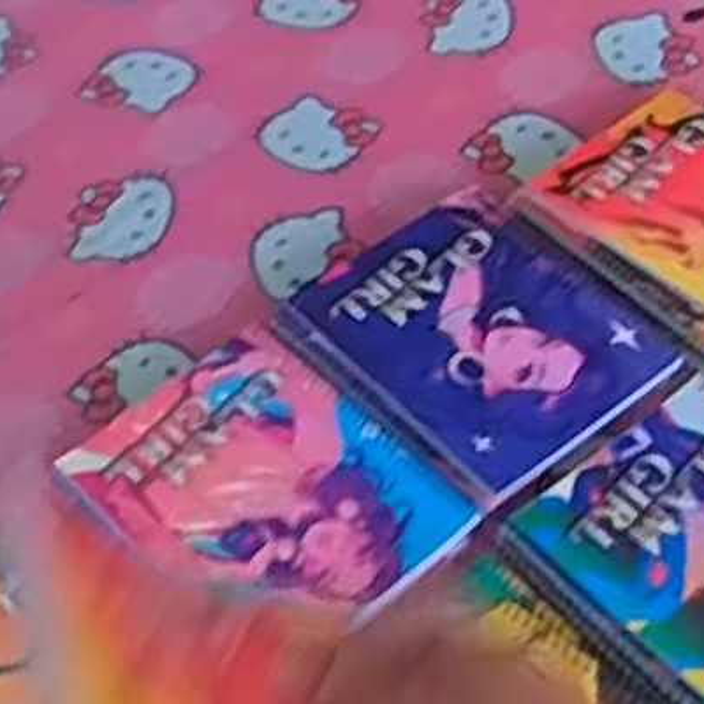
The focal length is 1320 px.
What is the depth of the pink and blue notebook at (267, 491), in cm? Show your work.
Edges: (148, 394), (394, 599)
Actual size ≈ 17.5 cm
Apparent size = √((394 − 148)² + (599 − 394)²) = 320 px
Distance = focal length × actual size ÷ apparent size = 1320 × 17.5 ÷ 320 = 72.2 cm
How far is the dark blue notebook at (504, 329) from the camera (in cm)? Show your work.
Edges: (280, 313), (681, 361)
Actual size ≈ 24.3 cm
Apparent size = √((681 − 280)² + (361 − 313)²) = 404 px
Distance = focal length × actual size ÷ apparent size = 1320 × 24.3 ÷ 404 = 79.4 cm
